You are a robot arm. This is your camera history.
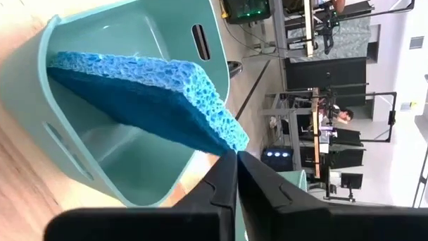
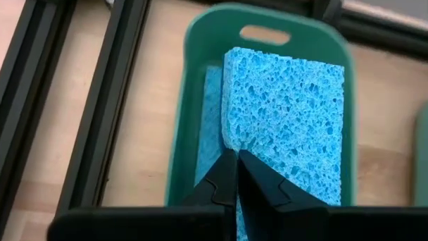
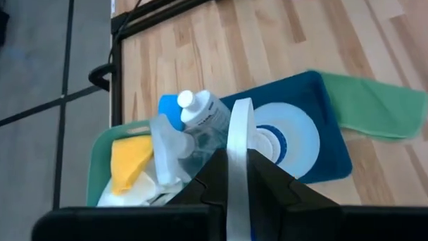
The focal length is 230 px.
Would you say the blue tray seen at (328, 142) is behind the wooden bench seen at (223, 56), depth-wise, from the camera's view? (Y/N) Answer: N.
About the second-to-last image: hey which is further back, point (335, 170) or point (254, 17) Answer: Point (254, 17).
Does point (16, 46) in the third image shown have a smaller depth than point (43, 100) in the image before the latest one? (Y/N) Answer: N.
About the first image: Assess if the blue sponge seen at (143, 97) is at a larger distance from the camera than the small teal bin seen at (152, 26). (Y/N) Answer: N.
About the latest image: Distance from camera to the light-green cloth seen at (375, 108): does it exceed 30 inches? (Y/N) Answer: N.
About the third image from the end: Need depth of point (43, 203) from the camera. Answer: About 5.1 inches.
